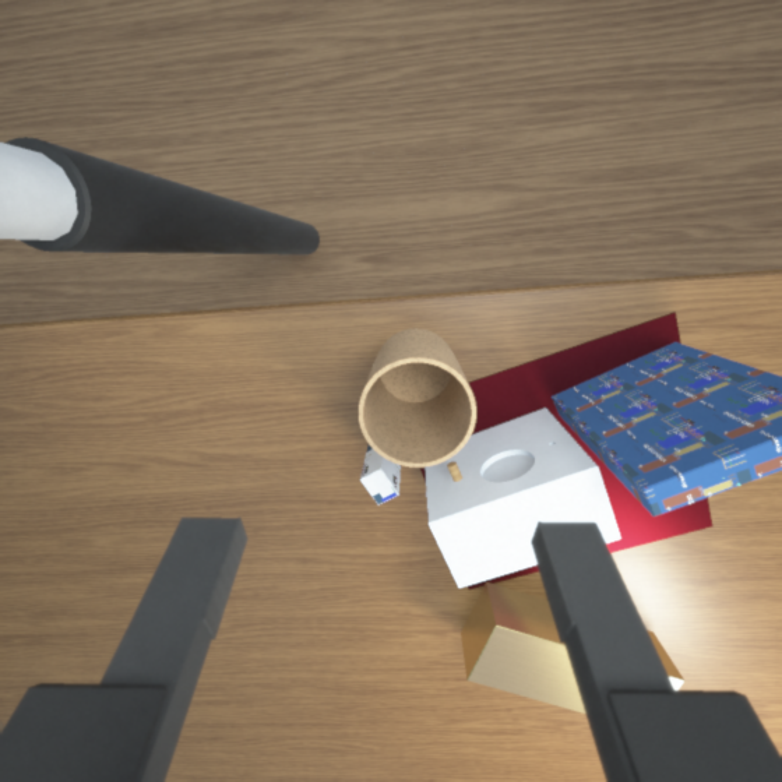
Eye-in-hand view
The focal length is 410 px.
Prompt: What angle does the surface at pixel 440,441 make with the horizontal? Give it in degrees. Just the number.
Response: 90

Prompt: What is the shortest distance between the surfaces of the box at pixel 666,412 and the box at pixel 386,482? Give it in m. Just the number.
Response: 0.16

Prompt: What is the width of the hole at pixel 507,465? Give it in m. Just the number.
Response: 0.05

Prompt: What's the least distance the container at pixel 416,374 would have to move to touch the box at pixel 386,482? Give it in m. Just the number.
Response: 0.03

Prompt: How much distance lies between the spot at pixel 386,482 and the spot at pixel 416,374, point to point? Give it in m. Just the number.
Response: 0.11

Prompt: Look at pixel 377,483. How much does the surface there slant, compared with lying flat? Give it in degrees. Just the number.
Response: 0

